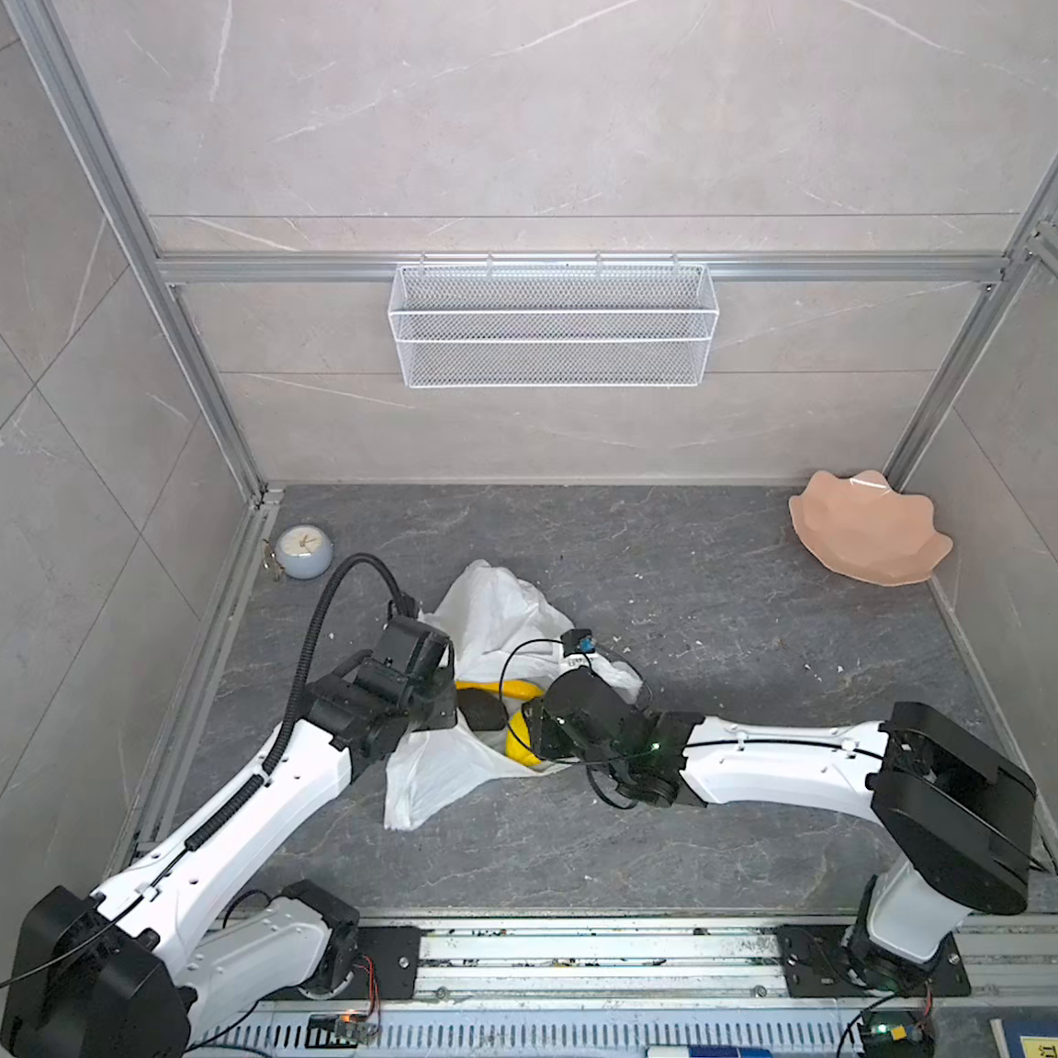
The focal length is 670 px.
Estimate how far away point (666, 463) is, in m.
1.242
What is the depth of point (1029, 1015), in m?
0.714
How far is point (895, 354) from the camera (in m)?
1.056
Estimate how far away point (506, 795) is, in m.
0.873
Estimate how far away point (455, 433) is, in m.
1.190
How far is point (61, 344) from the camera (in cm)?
78.3
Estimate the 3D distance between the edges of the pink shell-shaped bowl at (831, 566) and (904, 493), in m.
0.194
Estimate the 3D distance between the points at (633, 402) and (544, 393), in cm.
15.2
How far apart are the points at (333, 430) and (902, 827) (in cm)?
101.3
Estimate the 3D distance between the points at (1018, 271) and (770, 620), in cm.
59.3
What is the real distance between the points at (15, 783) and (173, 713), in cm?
28.4
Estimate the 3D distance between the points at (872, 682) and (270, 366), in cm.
105.0
